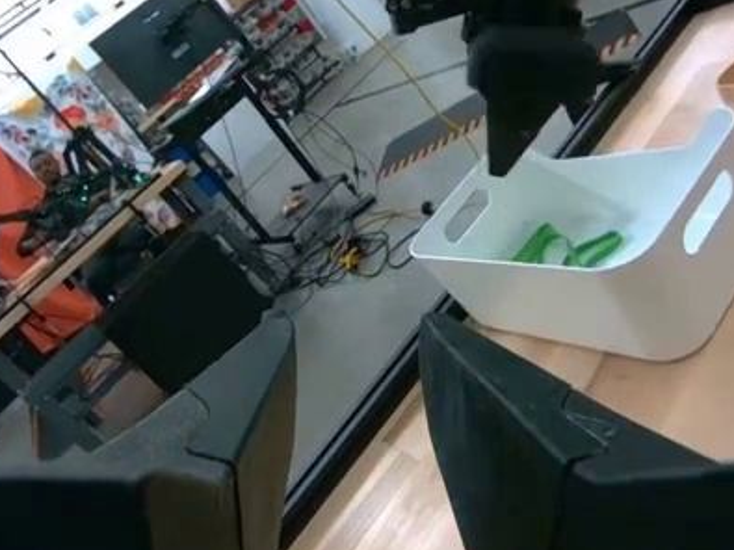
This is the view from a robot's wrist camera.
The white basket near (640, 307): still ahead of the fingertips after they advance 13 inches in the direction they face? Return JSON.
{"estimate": false}
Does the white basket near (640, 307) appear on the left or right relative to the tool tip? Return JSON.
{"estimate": "right"}
